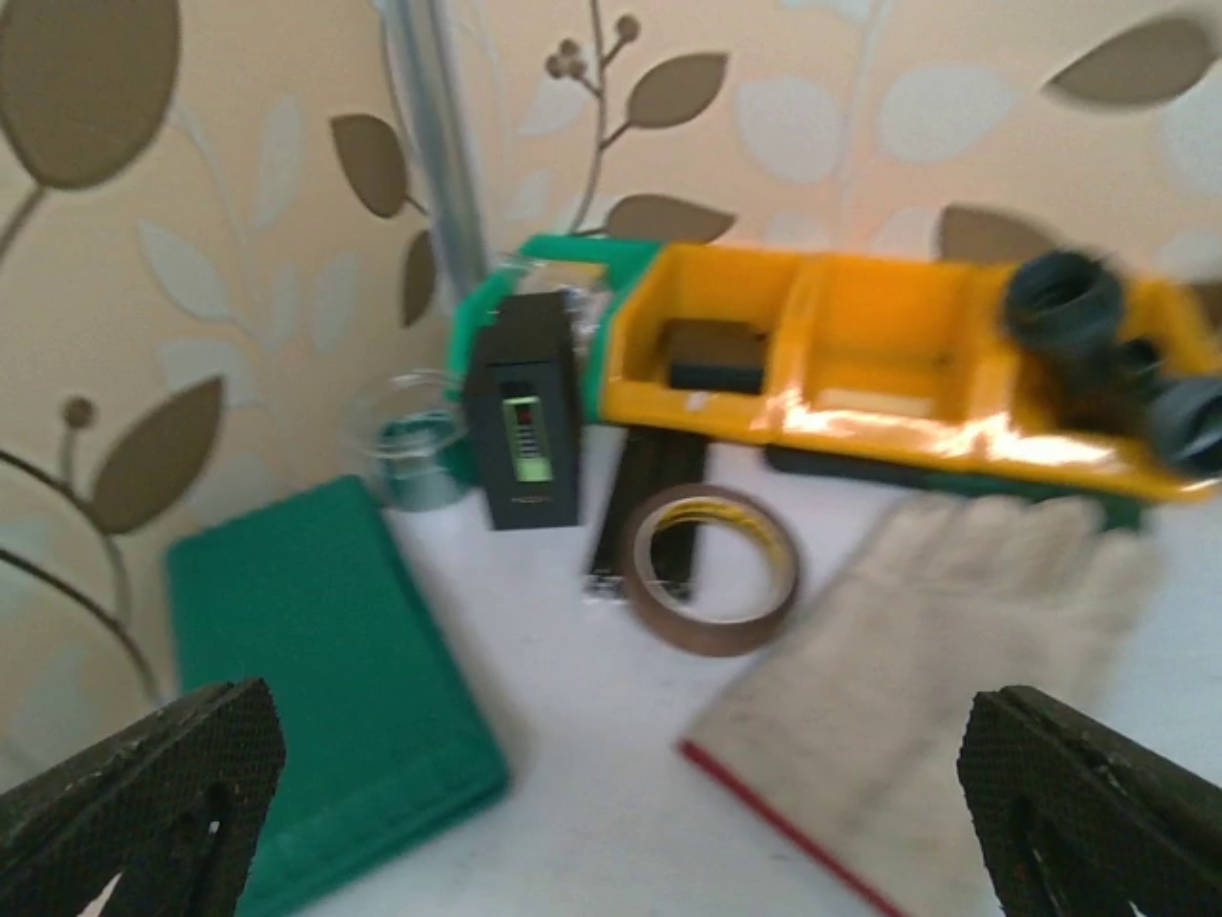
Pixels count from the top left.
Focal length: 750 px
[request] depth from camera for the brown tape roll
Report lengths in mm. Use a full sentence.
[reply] From where the picture was taken, the brown tape roll is about 425 millimetres away.
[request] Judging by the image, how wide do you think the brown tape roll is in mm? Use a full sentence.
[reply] The brown tape roll measures 94 millimetres across.
